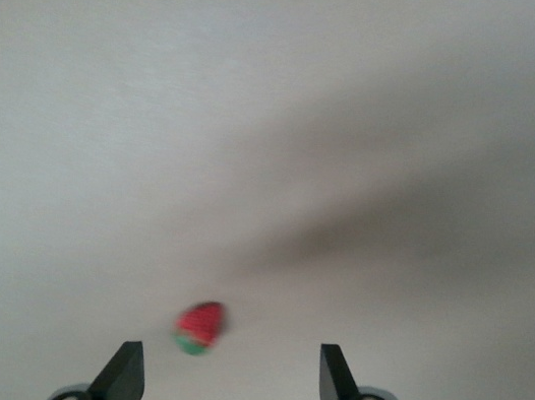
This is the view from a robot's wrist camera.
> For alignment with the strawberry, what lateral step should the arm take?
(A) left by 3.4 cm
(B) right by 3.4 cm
A
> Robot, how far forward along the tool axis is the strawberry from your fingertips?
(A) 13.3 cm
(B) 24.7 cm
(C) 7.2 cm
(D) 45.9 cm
A
